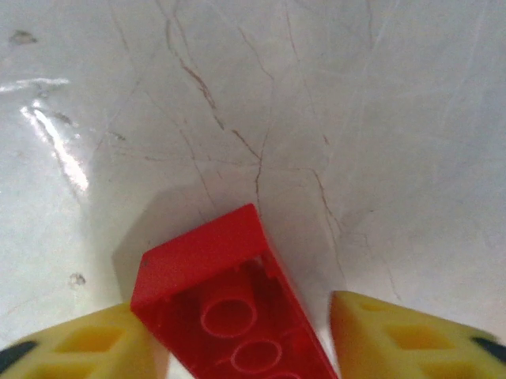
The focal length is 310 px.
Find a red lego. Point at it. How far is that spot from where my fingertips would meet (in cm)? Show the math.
Where the fingertips would meet: pixel (251, 307), depth ≈ 9.3 cm
Red lego: pixel (215, 298), depth ≈ 6.8 cm
Forward = object depth − fingertip depth = 6.8 − 9.3 = -2.5 cm
Right of the fingertips ≈ -0.8 cm
Down from the fingertips ≈ -1.2 cm
Distance = √(forward² + right² + down²) = √((-2.5)² + (-0.8)² + (-1.2)²) = 2.9 cm
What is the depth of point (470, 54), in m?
0.074
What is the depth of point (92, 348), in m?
0.071
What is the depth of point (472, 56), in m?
0.074
